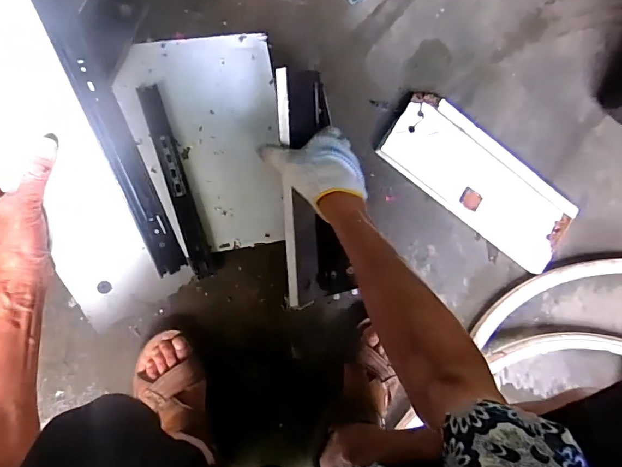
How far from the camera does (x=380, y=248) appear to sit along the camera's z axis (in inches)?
18.63

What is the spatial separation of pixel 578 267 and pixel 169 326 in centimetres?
77.7

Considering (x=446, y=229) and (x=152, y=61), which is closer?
(x=152, y=61)

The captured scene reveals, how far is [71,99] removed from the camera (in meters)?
0.378

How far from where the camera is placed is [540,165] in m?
0.878

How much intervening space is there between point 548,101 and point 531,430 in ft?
2.395

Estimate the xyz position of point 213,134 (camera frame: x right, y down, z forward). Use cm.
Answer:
(-16.5, -16.6, 69.6)

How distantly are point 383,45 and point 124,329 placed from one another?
676mm

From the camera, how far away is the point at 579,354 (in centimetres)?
89.1

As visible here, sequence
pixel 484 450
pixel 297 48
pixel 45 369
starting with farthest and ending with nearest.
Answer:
1. pixel 297 48
2. pixel 45 369
3. pixel 484 450

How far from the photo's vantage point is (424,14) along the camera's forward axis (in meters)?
0.823

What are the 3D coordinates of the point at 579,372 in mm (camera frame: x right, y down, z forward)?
(516, 270, 884)

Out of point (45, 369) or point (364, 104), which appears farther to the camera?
point (364, 104)

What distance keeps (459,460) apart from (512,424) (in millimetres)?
47

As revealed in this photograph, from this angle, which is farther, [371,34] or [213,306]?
[371,34]

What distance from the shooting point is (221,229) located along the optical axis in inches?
27.33

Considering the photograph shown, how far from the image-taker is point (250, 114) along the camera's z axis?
28.18 inches

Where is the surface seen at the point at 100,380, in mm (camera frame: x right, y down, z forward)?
(-336, 235, 638)

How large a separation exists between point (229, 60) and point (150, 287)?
0.436 metres

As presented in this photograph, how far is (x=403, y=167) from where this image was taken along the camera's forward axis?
783mm

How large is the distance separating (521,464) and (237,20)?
725 millimetres

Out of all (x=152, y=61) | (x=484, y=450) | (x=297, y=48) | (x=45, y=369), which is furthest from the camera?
(x=297, y=48)

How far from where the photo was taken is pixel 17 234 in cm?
36.3
